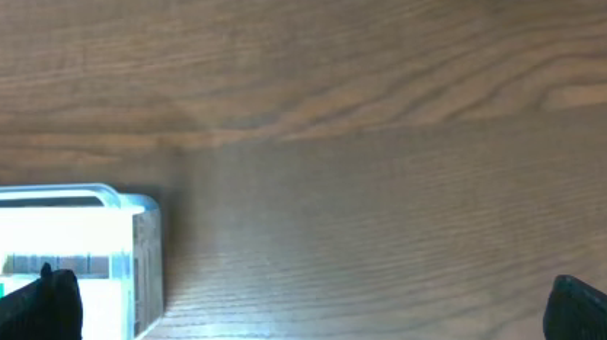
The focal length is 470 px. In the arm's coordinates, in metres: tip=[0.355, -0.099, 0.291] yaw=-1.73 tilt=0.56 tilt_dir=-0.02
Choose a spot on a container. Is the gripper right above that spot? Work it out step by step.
Container: pixel (106, 237)
Spot straight below the gripper: (345, 227)
Error right in the image ≈ -0.189 m
Error up in the image ≈ -0.009 m
Image right, in the arm's axes = (cos(yaw), sin(yaw)) = (cos(-1.73), sin(-1.73)) = (-0.159, -0.987)
Image up, in the arm's axes = (-sin(yaw), cos(yaw)) = (0.987, -0.159)
Move = error right × image right + error up × image up = -0.189 × (-0.159, -0.987) + (-0.009) × (0.987, -0.159) = (0.021, 0.188) m
Goal = tip + move = (0.355, -0.099) + (0.021, 0.188) = (0.376, 0.089) m
Distance to move = √(0.021² + 0.188²) = 0.189 m
Lined up (within 0.02 m)? 0.189 ≥ 0.02, so no
